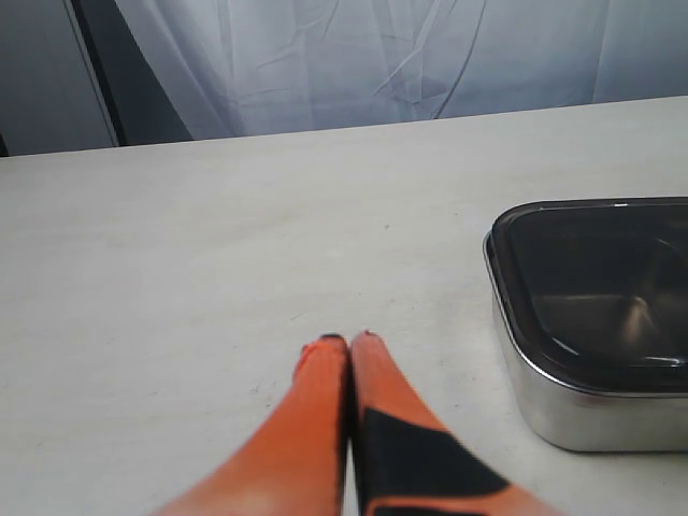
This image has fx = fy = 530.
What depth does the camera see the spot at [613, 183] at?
527 millimeters.
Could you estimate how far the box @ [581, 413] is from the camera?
276 millimeters.
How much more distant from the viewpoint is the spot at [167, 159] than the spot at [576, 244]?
253 millimeters.
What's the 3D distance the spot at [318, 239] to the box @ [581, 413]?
265 millimeters.
